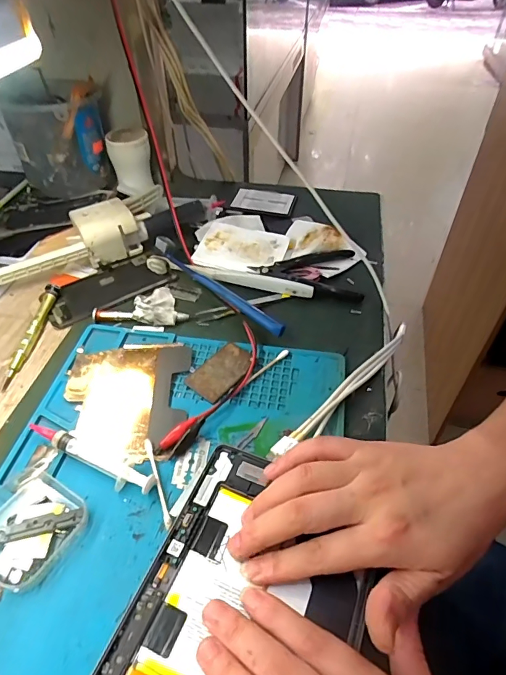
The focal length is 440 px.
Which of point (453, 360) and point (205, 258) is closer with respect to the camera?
point (205, 258)

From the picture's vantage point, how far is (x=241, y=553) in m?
0.27

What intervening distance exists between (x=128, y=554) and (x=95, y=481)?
0.06 meters

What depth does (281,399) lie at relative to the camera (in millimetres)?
367

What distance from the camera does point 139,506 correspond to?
303mm

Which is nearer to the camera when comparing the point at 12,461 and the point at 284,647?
the point at 284,647

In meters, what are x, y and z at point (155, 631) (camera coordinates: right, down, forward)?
(-0.055, 0.168, 0.248)

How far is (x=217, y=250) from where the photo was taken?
50.4cm

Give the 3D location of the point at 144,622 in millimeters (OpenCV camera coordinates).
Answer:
(-63, 164, 251)

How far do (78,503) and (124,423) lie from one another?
67mm

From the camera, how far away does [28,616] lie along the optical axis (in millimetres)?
258

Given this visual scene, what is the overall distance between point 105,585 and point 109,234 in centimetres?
33.8

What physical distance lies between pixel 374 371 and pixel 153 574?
9.02 inches

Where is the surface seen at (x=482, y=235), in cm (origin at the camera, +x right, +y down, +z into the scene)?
(50.2, -22.4, 95.4)

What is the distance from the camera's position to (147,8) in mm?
414

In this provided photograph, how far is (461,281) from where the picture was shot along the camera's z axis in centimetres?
105.3

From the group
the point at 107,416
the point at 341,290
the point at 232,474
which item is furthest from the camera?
the point at 341,290

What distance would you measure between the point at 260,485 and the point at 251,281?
225 mm

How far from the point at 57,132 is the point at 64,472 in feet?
1.35

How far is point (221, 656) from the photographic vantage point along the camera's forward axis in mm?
229

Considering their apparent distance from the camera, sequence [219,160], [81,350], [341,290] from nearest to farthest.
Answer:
[81,350] < [341,290] < [219,160]

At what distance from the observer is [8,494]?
0.31 m
